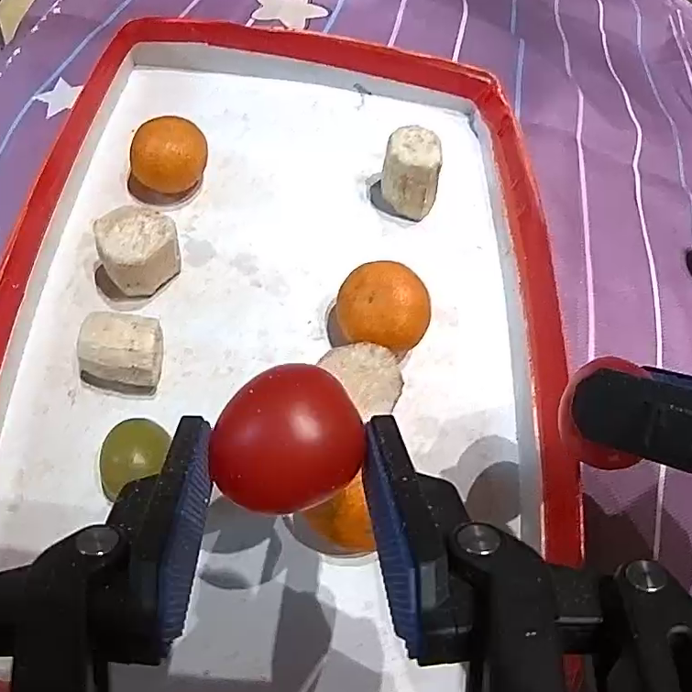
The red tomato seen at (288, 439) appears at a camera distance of 0.106 m.
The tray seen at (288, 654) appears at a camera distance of 0.153 m.
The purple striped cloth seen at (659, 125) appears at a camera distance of 0.329 m.
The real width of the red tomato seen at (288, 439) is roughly 0.033 m.
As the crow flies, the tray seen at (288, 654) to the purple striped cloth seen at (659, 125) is 0.396 m.
